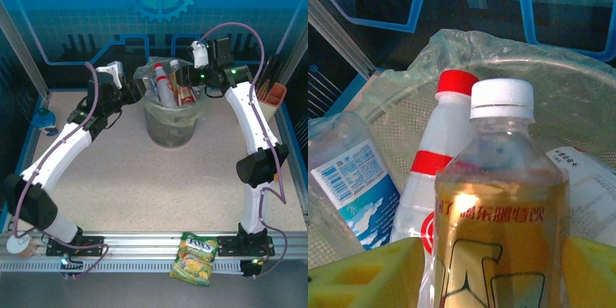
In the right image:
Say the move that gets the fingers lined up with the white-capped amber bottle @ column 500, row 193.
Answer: 0.00 m right, 0.02 m up
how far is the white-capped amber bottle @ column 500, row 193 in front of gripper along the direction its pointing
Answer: 0.01 m
